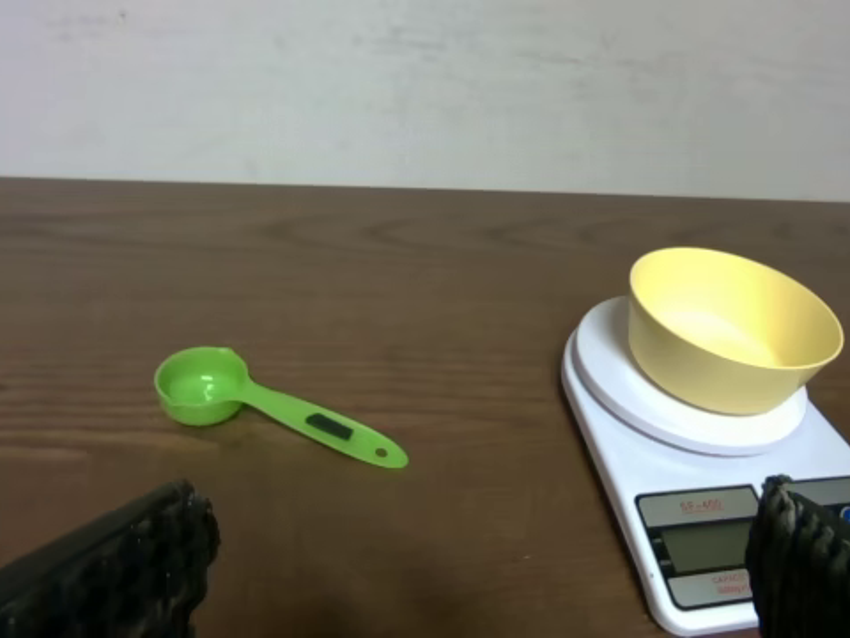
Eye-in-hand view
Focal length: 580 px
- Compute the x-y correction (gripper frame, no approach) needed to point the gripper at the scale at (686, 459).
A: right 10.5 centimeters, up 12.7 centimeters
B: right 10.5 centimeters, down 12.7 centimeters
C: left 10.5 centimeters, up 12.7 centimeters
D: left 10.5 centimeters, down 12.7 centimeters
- B
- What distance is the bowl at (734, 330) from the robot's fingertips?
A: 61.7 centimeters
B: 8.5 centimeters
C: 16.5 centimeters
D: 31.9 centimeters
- D
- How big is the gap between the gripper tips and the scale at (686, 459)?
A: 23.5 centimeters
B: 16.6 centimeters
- A
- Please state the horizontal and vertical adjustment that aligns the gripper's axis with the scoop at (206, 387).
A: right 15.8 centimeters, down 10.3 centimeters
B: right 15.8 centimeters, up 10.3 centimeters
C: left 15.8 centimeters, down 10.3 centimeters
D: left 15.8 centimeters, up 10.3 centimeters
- C
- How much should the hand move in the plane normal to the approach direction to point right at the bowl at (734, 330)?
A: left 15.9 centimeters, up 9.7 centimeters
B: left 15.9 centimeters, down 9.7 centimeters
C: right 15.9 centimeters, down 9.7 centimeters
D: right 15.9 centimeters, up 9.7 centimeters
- C
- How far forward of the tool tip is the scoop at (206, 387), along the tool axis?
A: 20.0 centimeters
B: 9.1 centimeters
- A
